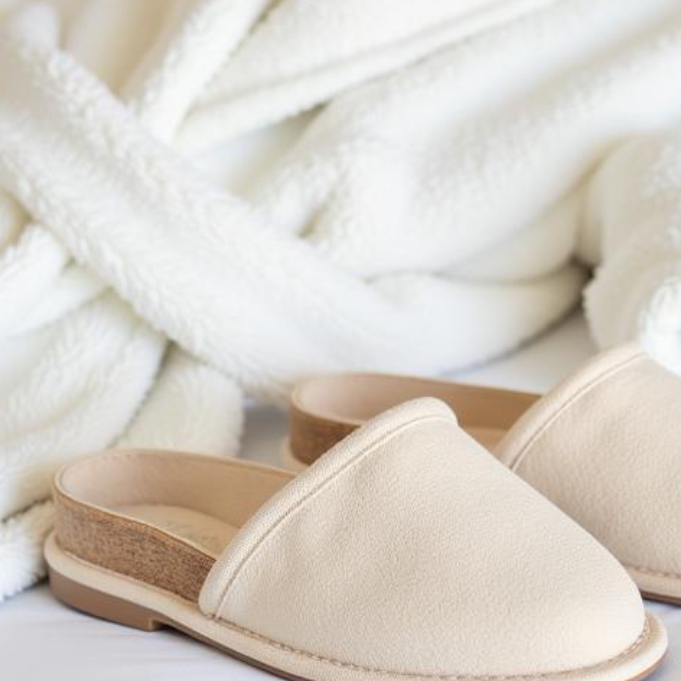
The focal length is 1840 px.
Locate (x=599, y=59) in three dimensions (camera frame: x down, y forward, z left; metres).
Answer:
(-0.18, 1.15, -0.16)

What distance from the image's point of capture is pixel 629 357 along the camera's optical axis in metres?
0.86

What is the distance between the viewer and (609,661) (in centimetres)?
73

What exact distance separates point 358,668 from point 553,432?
156 millimetres

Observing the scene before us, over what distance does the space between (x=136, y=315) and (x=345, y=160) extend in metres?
0.15

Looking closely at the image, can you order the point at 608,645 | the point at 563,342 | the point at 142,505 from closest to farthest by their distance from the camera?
1. the point at 608,645
2. the point at 142,505
3. the point at 563,342

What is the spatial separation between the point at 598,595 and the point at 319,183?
1.24 feet

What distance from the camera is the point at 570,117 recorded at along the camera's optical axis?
3.54 ft

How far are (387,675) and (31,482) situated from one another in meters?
0.24

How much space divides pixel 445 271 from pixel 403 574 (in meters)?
0.37

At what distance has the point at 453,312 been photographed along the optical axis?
104cm

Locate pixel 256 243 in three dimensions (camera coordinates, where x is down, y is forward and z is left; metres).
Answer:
(-0.05, 0.97, 0.04)

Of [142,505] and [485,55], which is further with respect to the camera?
[485,55]

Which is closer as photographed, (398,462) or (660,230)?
(398,462)

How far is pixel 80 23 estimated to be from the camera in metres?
1.21

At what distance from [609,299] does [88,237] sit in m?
0.28

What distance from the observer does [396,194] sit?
1.05 m

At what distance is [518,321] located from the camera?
3.54 feet

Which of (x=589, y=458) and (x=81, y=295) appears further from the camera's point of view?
(x=81, y=295)

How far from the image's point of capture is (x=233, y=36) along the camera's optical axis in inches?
43.4

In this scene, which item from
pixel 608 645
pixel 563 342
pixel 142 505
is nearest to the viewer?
pixel 608 645

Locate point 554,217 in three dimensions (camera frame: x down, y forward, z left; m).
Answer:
(-0.07, 1.09, -0.13)

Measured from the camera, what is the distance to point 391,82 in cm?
110
